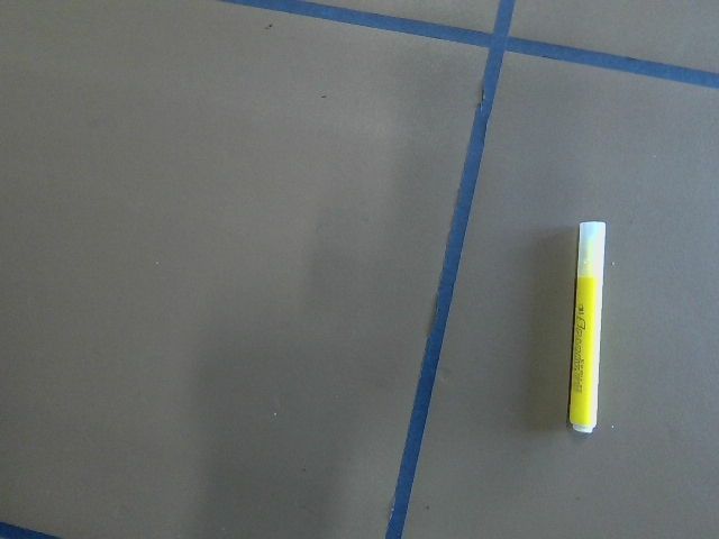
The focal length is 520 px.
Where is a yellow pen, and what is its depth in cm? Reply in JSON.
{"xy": [590, 261], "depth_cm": 33.4}
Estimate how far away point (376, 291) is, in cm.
35.2
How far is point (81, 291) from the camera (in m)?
0.365
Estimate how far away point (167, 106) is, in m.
0.371
